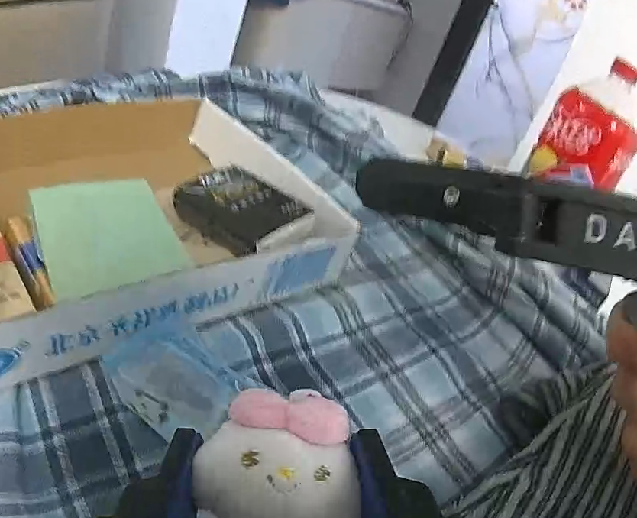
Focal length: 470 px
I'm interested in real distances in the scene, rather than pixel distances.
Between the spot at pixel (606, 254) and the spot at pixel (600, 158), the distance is 14 inches.
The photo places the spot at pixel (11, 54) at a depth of 33 inches.
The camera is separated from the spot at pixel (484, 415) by 9 inches.
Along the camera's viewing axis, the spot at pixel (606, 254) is 4 inches out.
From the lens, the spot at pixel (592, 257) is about 4 inches away.
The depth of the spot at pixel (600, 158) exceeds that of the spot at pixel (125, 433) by 8 inches.
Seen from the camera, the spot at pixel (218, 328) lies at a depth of 9 inches.
